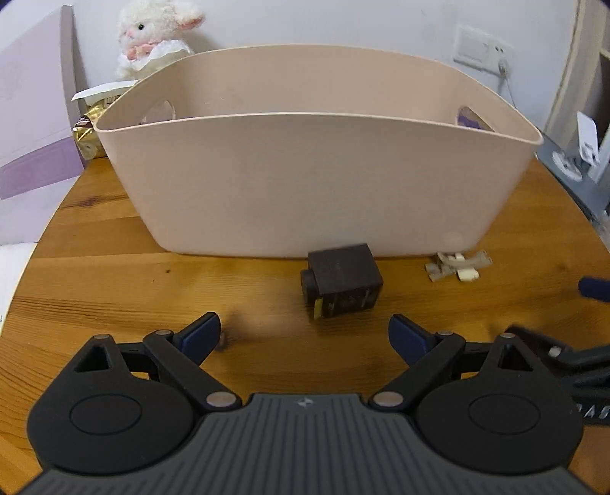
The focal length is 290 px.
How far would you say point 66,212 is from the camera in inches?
9.85

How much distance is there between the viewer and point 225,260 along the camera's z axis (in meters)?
0.210

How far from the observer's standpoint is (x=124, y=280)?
7.65 inches

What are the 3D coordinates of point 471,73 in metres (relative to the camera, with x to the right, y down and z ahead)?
(0.374, -0.396, 0.474)

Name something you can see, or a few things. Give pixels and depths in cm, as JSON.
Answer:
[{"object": "basket", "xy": [305, 183], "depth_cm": 14.1}, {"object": "table", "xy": [114, 282], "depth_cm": 19.2}]

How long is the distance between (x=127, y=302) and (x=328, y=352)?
0.499ft

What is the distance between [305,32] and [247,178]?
45.8 cm

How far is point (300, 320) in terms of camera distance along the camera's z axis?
0.590 feet

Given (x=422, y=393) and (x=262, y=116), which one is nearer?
(x=422, y=393)

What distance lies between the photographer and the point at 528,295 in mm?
189

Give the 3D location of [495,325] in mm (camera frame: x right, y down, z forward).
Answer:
(141, 58, 173)

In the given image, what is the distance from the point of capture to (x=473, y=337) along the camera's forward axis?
6.63 inches

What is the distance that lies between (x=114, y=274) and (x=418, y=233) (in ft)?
0.779

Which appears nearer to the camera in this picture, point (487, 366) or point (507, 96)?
point (487, 366)

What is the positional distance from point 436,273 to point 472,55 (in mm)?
566

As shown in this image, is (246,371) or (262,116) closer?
(262,116)

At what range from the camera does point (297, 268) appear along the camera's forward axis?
0.206 metres

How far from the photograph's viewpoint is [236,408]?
0.192 ft
